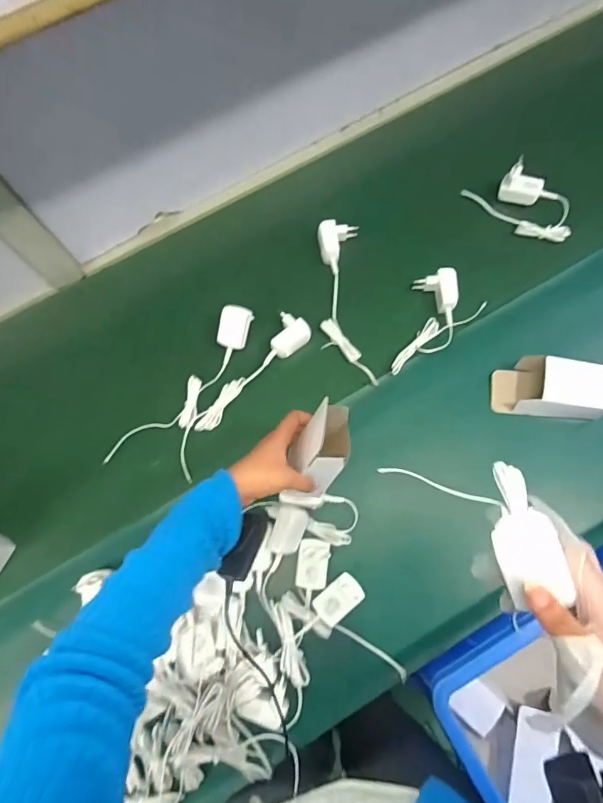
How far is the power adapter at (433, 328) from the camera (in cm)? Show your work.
Edge pixels: (453, 268), (393, 374)
Actual size ≈ 18.5 cm
Size in the image = sqrt((453 - 393)^2 + (374 - 268)^2) = 122 px
Focal length ≈ 450 px
Depth = focal length * actual size / size in the image = 450 * 18.5 / 122 = 68.2 cm
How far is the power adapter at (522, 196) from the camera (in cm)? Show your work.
Edge pixels: (460, 192), (571, 234)
Actual size ≈ 18.8 cm
Size in the image = sqrt((571 - 460)^2 + (234 - 192)^2) = 119 px
Depth = focal length * actual size / size in the image = 450 * 18.8 / 119 = 71.1 cm
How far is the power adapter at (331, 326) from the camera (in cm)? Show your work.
Edge pixels: (331, 219), (351, 364)
Actual size ≈ 22.6 cm
Size in the image = sqrt((351 - 331)^2 + (364 - 219)^2) = 146 px
Depth = focal length * actual size / size in the image = 450 * 22.6 / 146 = 69.7 cm
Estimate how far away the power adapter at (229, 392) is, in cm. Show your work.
Edge pixels: (303, 318), (180, 462)
Actual size ≈ 27.6 cm
Size in the image = sqrt((303 - 180)^2 + (462 - 318)^2) = 189 px
Depth = focal length * actual size / size in the image = 450 * 27.6 / 189 = 65.7 cm
